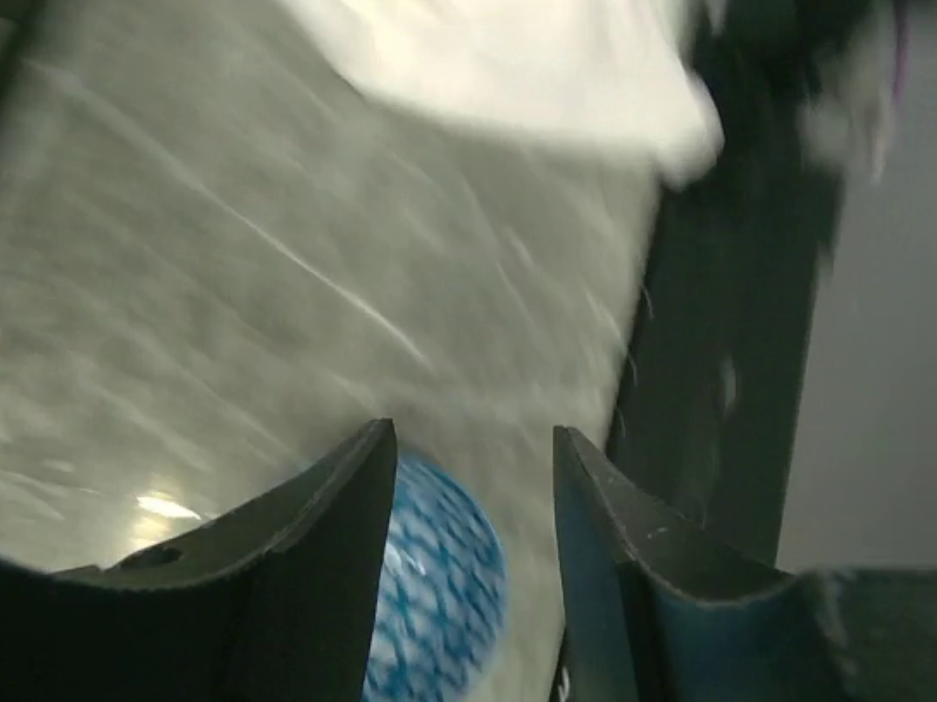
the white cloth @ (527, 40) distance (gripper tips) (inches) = 12.1
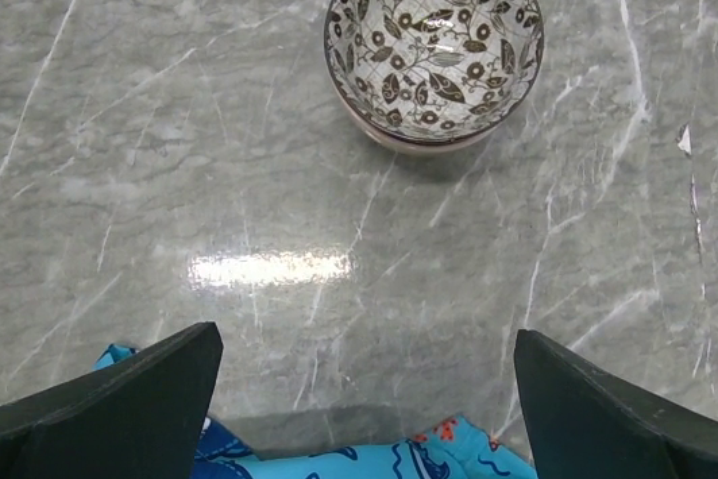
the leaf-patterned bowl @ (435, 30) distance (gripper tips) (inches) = 9.7
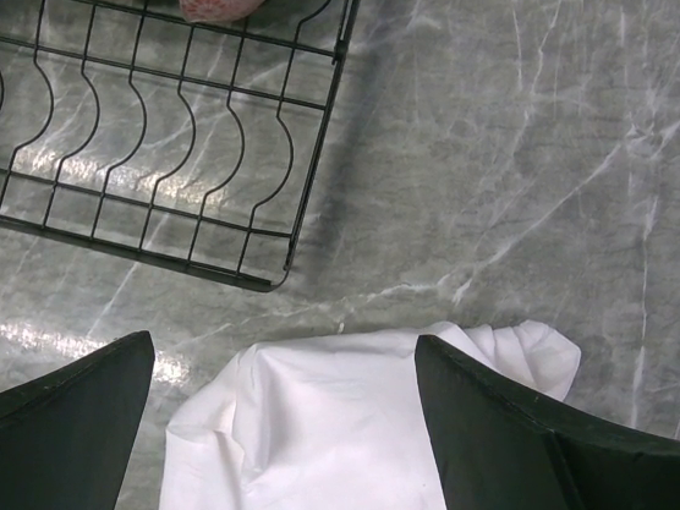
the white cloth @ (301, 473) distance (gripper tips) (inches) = 9.5
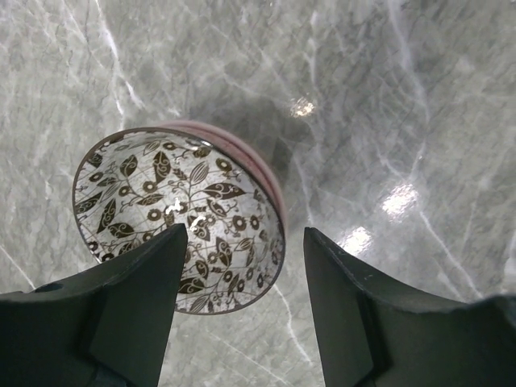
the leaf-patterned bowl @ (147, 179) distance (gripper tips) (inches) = 3.2
